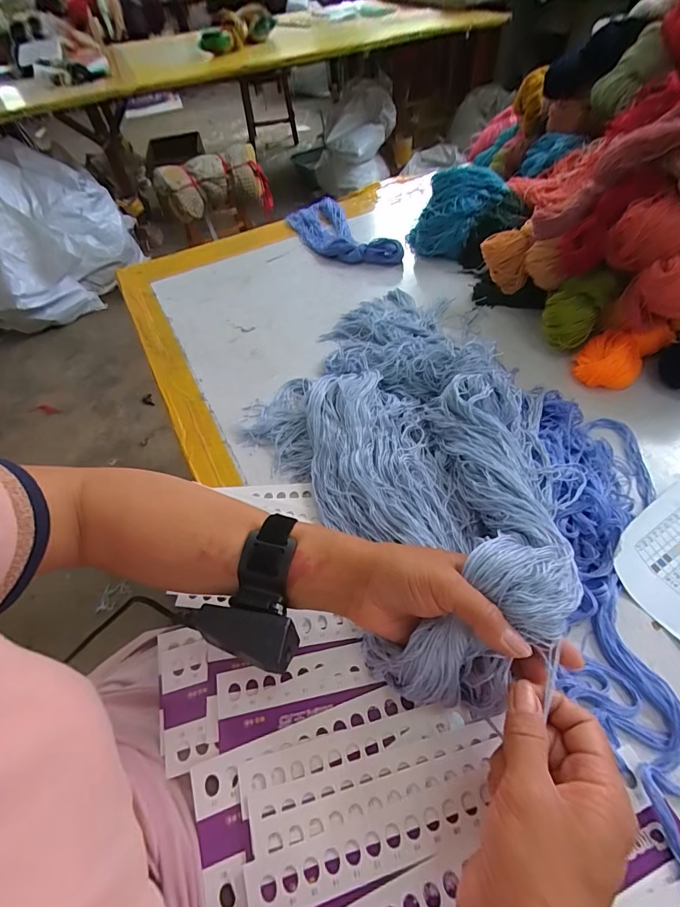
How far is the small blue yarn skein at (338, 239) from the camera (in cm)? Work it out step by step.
Opposite edges: (302, 208), (393, 266)
Real size ≈ 19.6 cm
Apparent size = √((393 - 302)² + (266 - 208)²) = 108 px
Focal length ≈ 410 px
Depth = focal length · real size / apparent size = 410 · 19.6 / 108 = 74.4 cm
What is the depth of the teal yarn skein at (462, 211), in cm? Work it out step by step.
Opposite edges: (482, 166), (418, 255)
Real size ≈ 18.1 cm
Apparent size = √((482 - 418)² + (255 - 166)²) = 110 px
Depth = focal length · real size / apparent size = 410 · 18.1 / 110 = 67.5 cm
